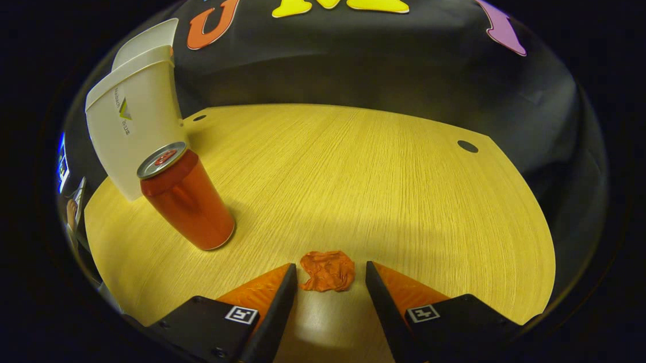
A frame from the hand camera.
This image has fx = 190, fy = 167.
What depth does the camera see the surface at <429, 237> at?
The z-distance from the camera to the surface at <429, 237> is 6.6 in.

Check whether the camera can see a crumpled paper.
Yes.

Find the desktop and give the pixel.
<366, 169>

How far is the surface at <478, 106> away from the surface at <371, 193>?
The Euclidean distance from the surface at <478, 106> to the surface at <371, 193> measures 18.0 in.

